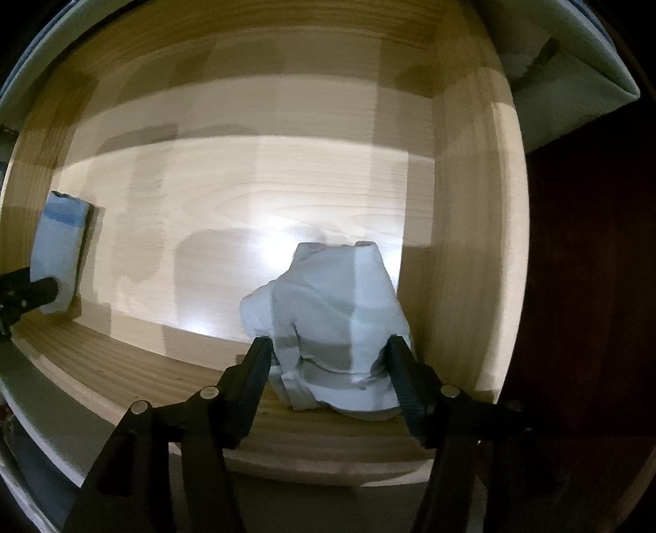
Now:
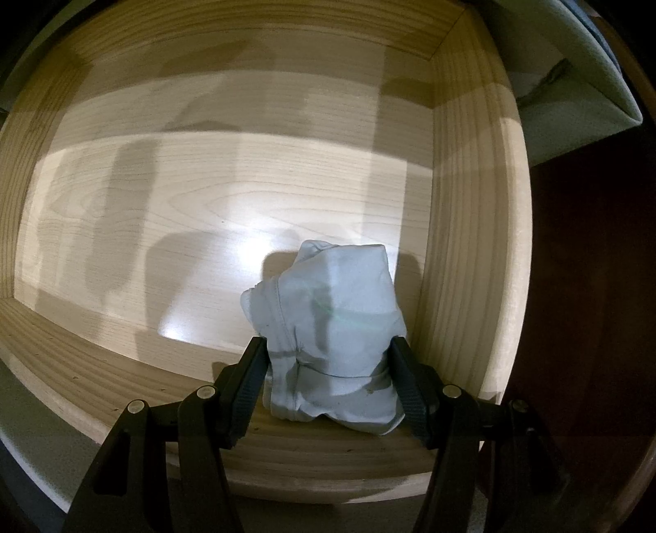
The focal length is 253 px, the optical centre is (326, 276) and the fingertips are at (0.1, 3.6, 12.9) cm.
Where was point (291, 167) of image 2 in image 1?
[293, 166]
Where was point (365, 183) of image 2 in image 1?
[365, 177]
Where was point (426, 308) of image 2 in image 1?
[430, 296]
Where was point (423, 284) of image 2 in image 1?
[427, 272]
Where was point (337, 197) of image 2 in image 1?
[338, 192]
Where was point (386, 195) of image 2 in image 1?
[387, 187]
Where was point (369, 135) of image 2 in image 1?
[369, 129]
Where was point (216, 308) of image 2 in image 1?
[231, 304]
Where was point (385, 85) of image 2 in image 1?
[382, 79]
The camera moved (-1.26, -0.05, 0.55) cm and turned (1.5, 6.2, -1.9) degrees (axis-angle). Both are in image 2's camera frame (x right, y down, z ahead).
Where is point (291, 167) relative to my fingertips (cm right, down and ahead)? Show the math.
In image 1: (293, 166)
Lens distortion: small
With the camera's turn undone = (293, 166) rotated by (-1.5, -6.2, 1.9) degrees = (269, 170)
Disparity in x = 269 - 291 = -22 px
Pixels from centre = 269 - 326 = -57 px
Depth = (focal length * move right - pixels from centre * move ahead) / disparity = (253 * (-1.26) - (-57) * 0.55) / (-22) = (-318.78 - (-31.35)) / (-22) = -287.43 / (-22) = 13.1 cm
Right of the camera: about -2.0 cm
Down from the camera: about -6.1 cm
Offset = (right, down, depth) - fingertips = (-2.0, -6.1, 13.1) - (0.1, 3.6, 12.9) = (-2.1, -9.7, 0.2) cm
If I closed now, would that point be between the fingertips? no
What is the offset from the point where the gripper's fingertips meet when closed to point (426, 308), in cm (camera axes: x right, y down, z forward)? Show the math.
In image 1: (430, 296)
Lens distortion: small
With the camera's turn undone = (430, 296) rotated by (-1.5, -6.2, 1.9) degrees = (399, 305)
Disparity in x = 399 - 426 = -27 px
Pixels from centre = 399 - 326 = 73 px
Depth = (focal length * move right - pixels from centre * move ahead) / disparity = (253 * (-1.26) - 73 * 0.55) / (-27) = (-318.78 - 40.15) / (-27) = -358.93 / (-27) = 13.3 cm
Right of the camera: about 5.6 cm
Down from the camera: about 1.8 cm
Offset = (right, down, depth) - fingertips = (5.6, 1.8, 13.3) - (0.1, 3.6, 12.9) = (5.5, -1.8, 0.4) cm
If I closed now, would that point be between the fingertips? no
